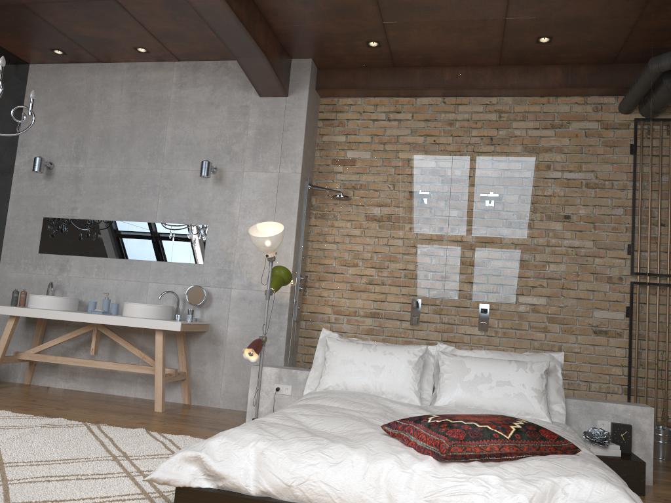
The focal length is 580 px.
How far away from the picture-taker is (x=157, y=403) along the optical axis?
4913 millimetres

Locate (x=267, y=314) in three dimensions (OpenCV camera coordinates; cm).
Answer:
(-51, 47, 433)

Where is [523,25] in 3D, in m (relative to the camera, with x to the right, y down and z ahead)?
(1.47, -1.77, 4.55)

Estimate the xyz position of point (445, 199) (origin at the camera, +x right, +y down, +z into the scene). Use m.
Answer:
(0.85, -0.40, 4.51)

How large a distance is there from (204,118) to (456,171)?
2652 mm

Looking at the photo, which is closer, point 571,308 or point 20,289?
point 571,308

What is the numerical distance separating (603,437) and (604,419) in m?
0.28

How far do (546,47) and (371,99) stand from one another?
1406mm

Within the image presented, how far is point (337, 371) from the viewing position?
389 cm

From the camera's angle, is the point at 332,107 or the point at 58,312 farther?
the point at 58,312

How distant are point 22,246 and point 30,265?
0.23 meters

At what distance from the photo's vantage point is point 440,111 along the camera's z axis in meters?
4.61

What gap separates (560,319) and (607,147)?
1.32 metres

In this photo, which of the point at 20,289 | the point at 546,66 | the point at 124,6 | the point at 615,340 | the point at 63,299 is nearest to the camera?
the point at 615,340

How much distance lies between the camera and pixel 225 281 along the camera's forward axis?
5.49 m

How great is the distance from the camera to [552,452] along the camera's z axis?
96.7 inches

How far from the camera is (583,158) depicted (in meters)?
4.33

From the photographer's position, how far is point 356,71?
480 centimetres

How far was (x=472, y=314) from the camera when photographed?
4352 millimetres

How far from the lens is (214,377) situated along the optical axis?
212 inches

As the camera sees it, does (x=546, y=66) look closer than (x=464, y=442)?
No

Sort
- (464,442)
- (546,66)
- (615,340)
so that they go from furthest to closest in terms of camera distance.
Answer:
(546,66)
(615,340)
(464,442)

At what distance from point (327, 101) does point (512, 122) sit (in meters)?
1.50
